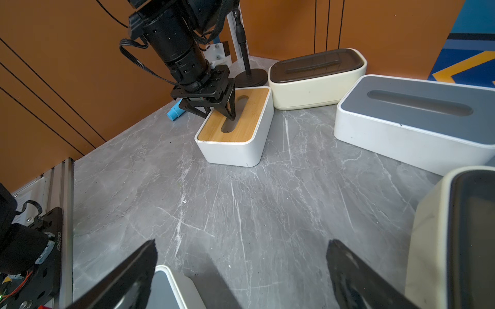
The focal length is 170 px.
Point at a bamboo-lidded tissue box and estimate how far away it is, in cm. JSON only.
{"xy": [231, 142], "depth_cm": 31.4}
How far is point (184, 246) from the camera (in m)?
0.268
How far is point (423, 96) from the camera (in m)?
0.272
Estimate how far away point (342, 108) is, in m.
0.298
